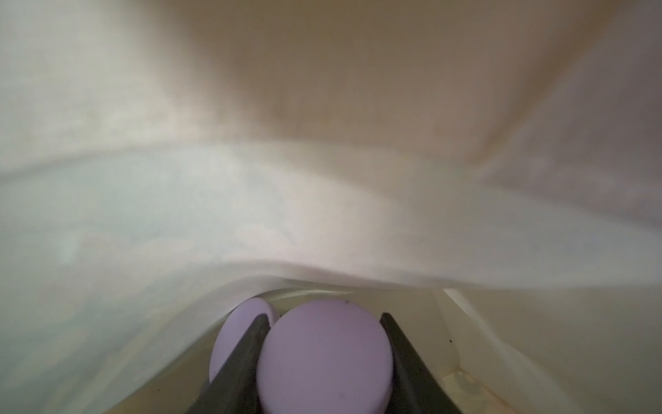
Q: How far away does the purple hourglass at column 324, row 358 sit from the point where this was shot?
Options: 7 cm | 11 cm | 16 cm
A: 7 cm
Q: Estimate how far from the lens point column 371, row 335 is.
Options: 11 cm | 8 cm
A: 8 cm
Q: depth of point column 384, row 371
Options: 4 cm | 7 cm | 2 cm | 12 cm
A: 7 cm
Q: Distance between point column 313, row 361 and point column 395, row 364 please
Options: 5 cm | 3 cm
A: 3 cm
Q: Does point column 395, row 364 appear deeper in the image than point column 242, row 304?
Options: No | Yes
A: No
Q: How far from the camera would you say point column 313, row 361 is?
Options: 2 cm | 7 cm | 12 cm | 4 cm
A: 7 cm
